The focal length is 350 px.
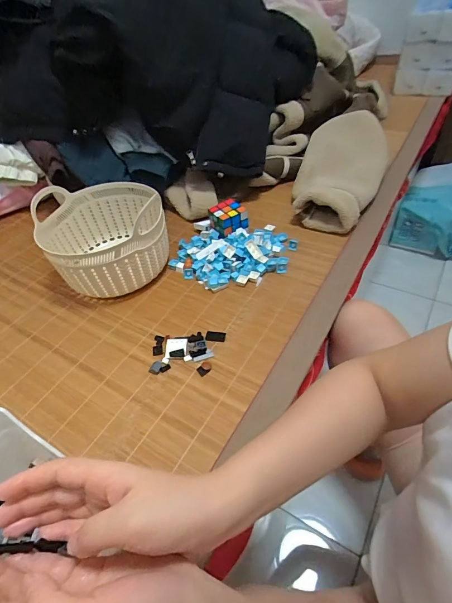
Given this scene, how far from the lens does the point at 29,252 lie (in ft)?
2.591

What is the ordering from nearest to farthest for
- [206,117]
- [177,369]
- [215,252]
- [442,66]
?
1. [177,369]
2. [215,252]
3. [206,117]
4. [442,66]

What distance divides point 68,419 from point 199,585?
0.332 m

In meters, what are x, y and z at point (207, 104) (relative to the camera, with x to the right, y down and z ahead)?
(-0.040, -0.434, 0.773)

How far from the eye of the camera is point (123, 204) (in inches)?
29.11

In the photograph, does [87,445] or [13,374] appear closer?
[87,445]

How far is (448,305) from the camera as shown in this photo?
1203 mm

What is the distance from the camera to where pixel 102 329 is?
602mm

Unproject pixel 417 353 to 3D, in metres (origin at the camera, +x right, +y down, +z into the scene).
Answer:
(0.183, 0.050, 0.335)

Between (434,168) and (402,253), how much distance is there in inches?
14.39

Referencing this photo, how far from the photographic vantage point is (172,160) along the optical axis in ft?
2.606

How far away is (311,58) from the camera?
1.011 meters

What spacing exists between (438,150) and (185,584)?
1581mm

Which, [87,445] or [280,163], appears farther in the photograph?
[280,163]

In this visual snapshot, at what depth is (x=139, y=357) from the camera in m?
0.556

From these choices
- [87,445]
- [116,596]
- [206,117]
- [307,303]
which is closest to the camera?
[116,596]

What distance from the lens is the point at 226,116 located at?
0.809 metres

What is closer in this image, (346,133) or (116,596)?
(116,596)

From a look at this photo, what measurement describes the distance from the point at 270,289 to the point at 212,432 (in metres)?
0.275

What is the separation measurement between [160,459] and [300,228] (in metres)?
0.532

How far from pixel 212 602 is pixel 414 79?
152.6cm

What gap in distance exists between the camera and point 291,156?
0.889 metres

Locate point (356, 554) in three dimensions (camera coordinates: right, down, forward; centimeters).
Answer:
(27.5, 53.3, 74.0)
